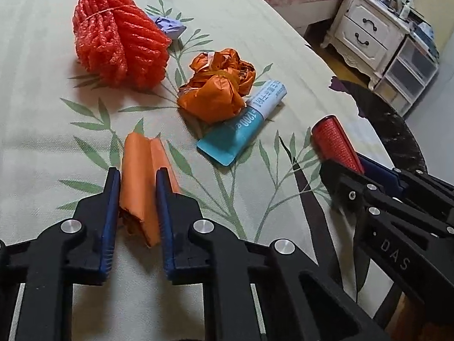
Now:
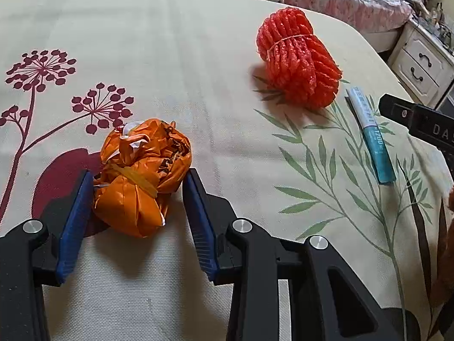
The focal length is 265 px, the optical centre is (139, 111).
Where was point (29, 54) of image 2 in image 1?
out of view
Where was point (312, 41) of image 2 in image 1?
[125, 13]
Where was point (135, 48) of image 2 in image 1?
out of view
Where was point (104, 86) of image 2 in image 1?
out of view
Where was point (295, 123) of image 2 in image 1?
[109, 108]
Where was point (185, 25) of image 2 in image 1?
[28, 22]
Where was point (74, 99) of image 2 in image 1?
out of view
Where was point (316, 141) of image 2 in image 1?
[131, 126]
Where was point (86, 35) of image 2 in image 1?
out of view
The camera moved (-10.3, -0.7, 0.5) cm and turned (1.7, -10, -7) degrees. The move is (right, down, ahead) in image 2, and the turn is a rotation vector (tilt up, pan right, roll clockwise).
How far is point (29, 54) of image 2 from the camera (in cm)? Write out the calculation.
Same point in image 1: out of view, so can't triangulate
Estimated depth ≈ 21.2 cm
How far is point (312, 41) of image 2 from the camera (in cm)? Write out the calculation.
Same point in image 1: (125, 13)
Lens distortion: too large to triangulate
Estimated depth ≈ 16.2 cm
